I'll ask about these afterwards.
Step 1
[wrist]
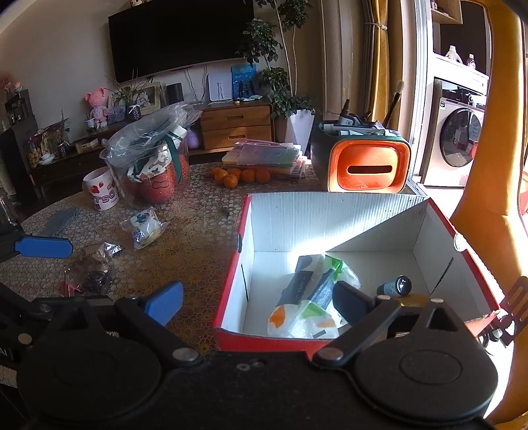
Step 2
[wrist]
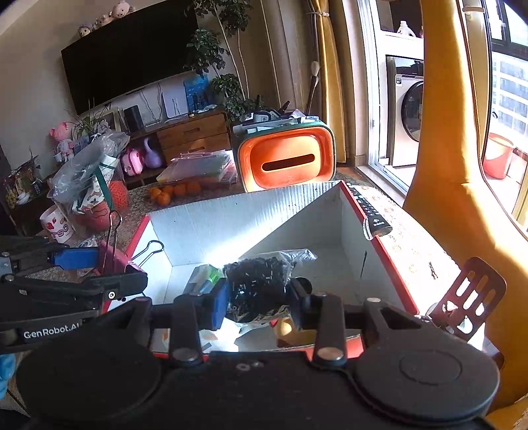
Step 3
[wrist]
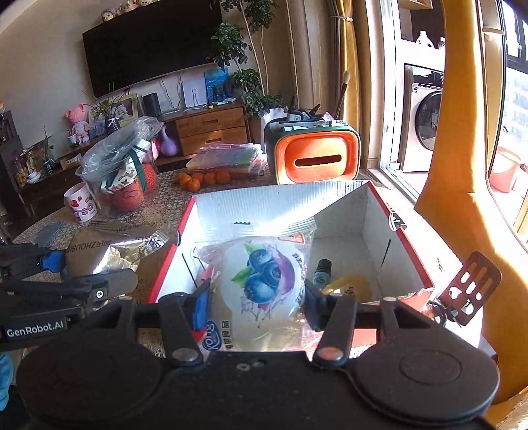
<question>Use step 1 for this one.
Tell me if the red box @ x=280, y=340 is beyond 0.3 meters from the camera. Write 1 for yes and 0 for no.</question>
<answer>0</answer>
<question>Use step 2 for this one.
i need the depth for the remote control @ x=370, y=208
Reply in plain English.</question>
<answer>From the look of it, the remote control @ x=370, y=208 is 0.413 meters from the camera.</answer>
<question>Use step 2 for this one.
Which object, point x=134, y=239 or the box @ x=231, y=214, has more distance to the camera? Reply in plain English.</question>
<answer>Checking point x=134, y=239 against the box @ x=231, y=214, the farther from the camera turns out to be the box @ x=231, y=214.</answer>
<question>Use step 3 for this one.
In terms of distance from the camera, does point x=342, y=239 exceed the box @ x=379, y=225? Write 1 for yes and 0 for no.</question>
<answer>1</answer>
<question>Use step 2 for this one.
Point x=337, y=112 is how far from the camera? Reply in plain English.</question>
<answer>The estimated depth of point x=337, y=112 from the camera is 1.418 meters.</answer>
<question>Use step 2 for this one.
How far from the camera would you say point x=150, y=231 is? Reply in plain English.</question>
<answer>The depth of point x=150, y=231 is 0.326 meters.</answer>
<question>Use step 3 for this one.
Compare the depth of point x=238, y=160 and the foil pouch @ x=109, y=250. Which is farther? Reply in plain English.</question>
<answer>Comparing point x=238, y=160 with the foil pouch @ x=109, y=250, the object at greater depth is point x=238, y=160.</answer>
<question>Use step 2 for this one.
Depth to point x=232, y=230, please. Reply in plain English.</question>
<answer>Seen from the camera, point x=232, y=230 lies at a depth of 0.347 meters.</answer>
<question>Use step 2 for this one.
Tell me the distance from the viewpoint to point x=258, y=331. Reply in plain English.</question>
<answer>The distance between the lens and point x=258, y=331 is 0.266 meters.</answer>
